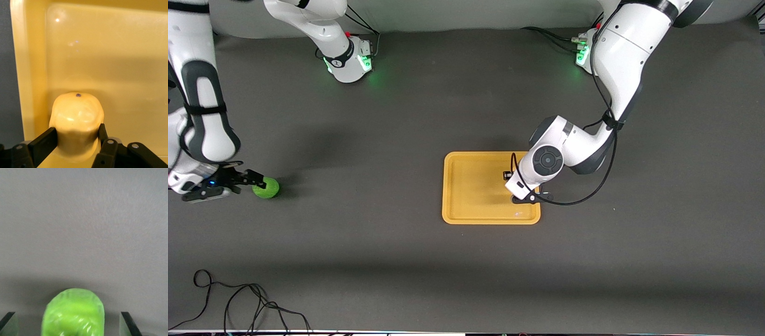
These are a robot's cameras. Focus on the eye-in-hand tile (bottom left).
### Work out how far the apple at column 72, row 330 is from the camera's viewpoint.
149 millimeters

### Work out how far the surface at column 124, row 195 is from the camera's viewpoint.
223 millimeters

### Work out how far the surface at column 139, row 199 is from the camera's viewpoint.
222 millimeters

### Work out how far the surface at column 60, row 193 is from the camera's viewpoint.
224 millimeters

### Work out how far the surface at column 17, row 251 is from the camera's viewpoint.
226 millimeters

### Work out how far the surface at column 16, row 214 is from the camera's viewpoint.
226 millimeters

